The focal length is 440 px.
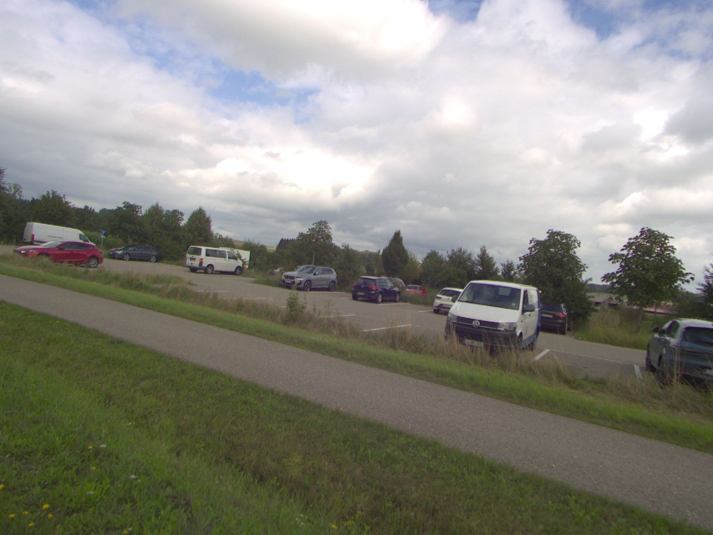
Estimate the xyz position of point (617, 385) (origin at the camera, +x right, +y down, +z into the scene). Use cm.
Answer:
(552, 240, 909)

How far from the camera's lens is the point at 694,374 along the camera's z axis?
8.95m

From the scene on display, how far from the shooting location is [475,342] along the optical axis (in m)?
10.8

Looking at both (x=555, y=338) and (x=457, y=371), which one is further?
(x=555, y=338)

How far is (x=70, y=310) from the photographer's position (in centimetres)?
1042

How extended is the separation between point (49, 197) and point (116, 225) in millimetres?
19776

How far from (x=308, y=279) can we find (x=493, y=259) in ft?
103

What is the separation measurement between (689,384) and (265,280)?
81.2ft

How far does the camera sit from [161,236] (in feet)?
150

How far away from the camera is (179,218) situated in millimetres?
45619

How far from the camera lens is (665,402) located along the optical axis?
8308 millimetres

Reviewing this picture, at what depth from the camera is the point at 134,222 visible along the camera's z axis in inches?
1675

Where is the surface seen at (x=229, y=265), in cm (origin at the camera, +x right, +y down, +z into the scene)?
(-1004, -9, 3510)

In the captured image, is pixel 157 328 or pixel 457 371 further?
pixel 157 328

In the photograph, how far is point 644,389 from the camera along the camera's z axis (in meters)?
8.83

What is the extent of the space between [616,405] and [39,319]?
11120 mm

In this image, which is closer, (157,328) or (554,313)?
(157,328)

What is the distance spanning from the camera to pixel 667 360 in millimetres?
9545

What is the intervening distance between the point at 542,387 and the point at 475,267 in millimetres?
49255

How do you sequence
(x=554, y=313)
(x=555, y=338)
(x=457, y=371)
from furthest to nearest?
(x=554, y=313) > (x=555, y=338) > (x=457, y=371)

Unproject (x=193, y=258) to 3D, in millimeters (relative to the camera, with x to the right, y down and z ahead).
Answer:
(-12116, -646, 33093)

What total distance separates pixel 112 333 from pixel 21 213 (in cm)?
5459

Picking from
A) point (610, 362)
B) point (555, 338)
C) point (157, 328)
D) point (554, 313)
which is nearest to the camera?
point (157, 328)
